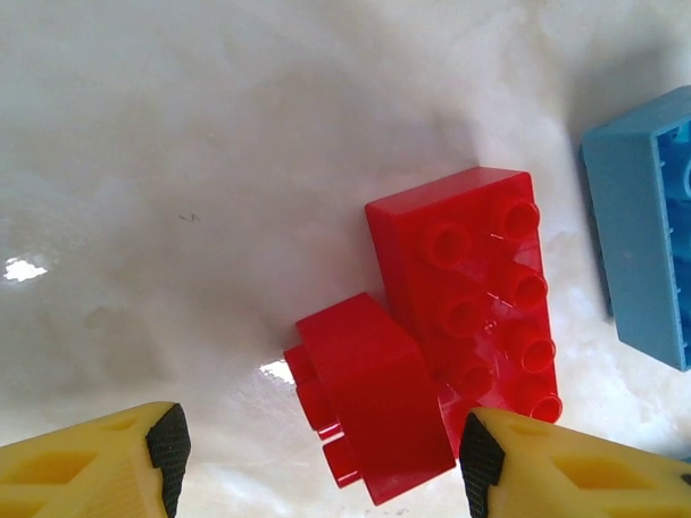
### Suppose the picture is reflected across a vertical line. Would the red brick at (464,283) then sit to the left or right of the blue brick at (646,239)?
Right

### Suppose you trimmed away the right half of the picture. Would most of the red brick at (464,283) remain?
No

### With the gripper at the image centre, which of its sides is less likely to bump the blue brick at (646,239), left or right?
Left

